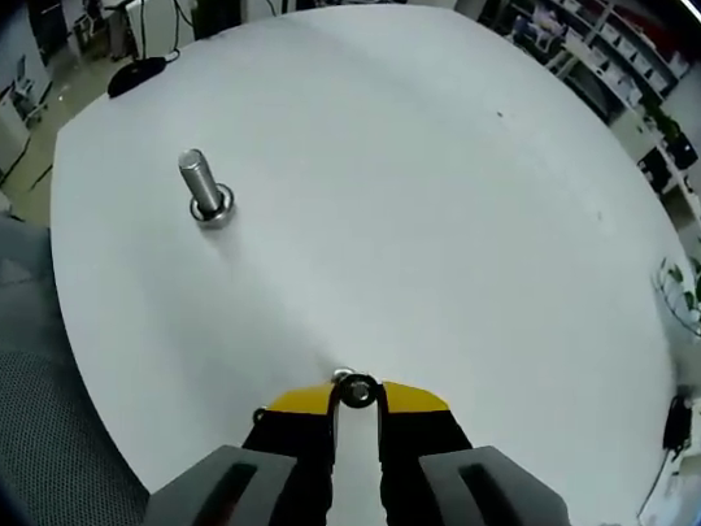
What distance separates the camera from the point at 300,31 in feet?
1.17

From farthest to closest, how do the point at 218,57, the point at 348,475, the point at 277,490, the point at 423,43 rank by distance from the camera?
the point at 423,43
the point at 218,57
the point at 348,475
the point at 277,490

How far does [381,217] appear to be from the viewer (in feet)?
0.72

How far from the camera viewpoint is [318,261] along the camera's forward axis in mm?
200

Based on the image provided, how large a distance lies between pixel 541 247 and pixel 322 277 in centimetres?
22.8

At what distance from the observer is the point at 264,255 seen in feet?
0.64

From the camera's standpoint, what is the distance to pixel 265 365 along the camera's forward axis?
0.548 feet

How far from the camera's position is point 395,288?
20.0cm

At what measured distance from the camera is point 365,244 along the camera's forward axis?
21.0cm

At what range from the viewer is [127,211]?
193 mm

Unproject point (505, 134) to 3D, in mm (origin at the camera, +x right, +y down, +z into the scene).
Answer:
(214, -177, 306)

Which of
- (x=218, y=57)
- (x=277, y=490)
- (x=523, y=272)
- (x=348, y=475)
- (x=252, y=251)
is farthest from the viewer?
(x=218, y=57)

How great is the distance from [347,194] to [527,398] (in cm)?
23.7

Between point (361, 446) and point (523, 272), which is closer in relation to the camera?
point (361, 446)

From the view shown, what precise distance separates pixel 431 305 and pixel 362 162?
140 millimetres

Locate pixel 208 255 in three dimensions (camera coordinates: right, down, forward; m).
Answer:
(-0.108, -0.006, 0.190)

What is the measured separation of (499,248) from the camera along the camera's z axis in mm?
229

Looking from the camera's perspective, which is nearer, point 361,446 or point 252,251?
point 361,446

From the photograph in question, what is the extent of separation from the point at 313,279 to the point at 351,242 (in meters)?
0.04

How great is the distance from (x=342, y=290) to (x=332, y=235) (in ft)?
0.14

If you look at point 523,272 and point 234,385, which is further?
point 523,272

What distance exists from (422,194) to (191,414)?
0.26 metres

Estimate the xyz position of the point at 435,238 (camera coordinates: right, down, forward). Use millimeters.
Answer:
(71, -21, 221)
